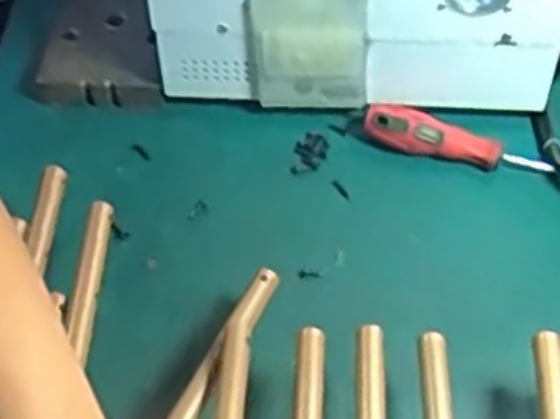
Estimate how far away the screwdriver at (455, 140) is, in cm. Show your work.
Edges: (362, 119), (552, 167)
Real span across the view ≈ 14.8 cm
Span in the image = √((552 − 362)² + (167 − 119)²) = 196 px
Focal length ≈ 960 px
Depth = focal length × real span ÷ span in the image = 960 × 14.8 ÷ 196 = 72.5 cm
